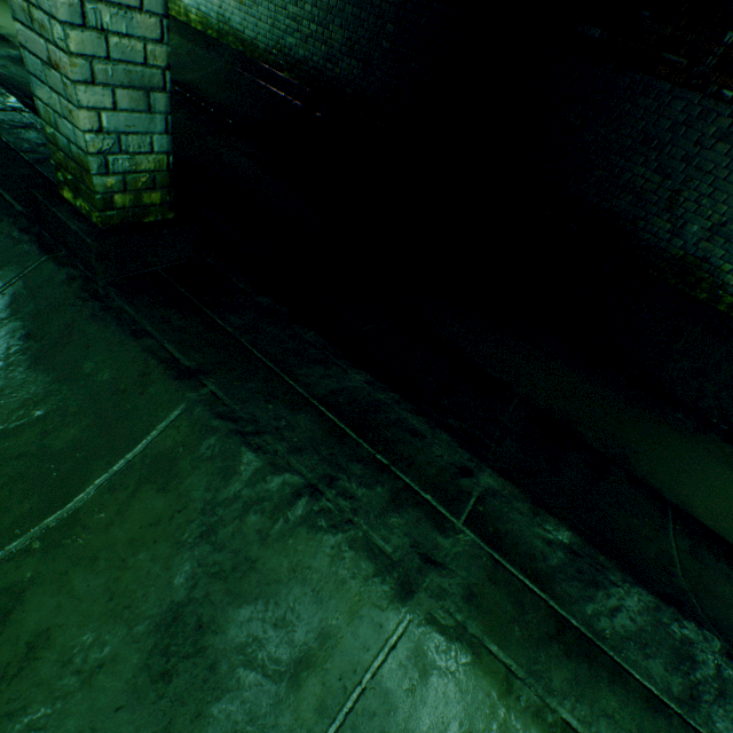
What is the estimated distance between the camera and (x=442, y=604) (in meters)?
1.37

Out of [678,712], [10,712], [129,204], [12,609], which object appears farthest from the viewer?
[129,204]

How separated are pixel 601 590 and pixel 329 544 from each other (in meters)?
1.23

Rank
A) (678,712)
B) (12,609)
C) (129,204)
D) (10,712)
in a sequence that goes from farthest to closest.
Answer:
(129,204), (678,712), (12,609), (10,712)

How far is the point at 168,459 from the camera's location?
156 cm

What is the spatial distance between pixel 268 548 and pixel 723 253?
5654 mm

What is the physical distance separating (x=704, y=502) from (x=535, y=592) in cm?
254

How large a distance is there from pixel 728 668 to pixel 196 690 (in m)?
2.11

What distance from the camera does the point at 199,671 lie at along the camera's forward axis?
4.09 feet

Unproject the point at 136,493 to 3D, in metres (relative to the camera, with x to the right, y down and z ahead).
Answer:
(-0.94, 0.52, 1.50)

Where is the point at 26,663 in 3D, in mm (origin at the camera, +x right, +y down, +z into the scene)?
(-1090, 954, 1177)

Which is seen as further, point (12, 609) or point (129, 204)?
point (129, 204)

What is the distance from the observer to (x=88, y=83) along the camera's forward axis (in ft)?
5.04

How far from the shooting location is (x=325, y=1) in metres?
5.52

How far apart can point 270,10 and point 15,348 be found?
23.7ft

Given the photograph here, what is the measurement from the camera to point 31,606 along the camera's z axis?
1.26m

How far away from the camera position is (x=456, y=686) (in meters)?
1.24

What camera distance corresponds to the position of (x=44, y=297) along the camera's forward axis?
1896 millimetres

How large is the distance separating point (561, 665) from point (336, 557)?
91 centimetres

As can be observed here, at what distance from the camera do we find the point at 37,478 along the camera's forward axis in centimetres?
150

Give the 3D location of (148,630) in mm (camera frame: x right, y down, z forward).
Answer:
(-764, 924, 1283)

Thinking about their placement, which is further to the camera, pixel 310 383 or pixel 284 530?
pixel 310 383

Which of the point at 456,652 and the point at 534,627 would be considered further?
the point at 534,627
